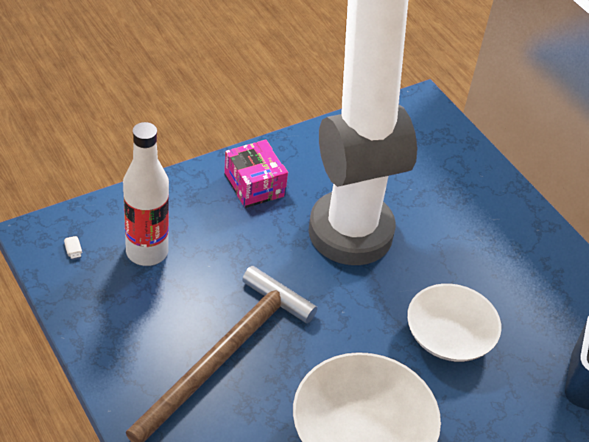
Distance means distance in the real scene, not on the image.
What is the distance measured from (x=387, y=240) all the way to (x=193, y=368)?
13.79 inches

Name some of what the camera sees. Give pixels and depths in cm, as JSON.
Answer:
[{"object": "plug", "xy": [73, 247], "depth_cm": 153.1}, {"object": "bowl", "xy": [453, 322], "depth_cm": 150.8}]

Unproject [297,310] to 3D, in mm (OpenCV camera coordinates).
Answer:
(3, 121, 1478)

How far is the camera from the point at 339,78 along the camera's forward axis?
3300mm

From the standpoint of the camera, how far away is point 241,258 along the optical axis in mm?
1557

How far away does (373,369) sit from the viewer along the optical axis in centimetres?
141.1

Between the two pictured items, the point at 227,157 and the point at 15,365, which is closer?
the point at 227,157

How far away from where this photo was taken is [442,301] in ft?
4.984

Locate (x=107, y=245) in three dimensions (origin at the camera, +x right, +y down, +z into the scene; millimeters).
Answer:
(-267, 35, 1552)

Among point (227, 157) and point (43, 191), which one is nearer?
point (227, 157)

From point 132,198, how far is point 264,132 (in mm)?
1689

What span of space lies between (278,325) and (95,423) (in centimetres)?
28.1

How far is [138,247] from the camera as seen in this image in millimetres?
1506

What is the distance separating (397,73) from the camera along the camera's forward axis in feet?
4.527

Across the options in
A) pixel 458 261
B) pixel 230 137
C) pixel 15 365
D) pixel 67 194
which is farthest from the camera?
pixel 230 137

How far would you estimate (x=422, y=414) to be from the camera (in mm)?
1376

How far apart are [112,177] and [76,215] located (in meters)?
1.368

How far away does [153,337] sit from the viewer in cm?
145.1
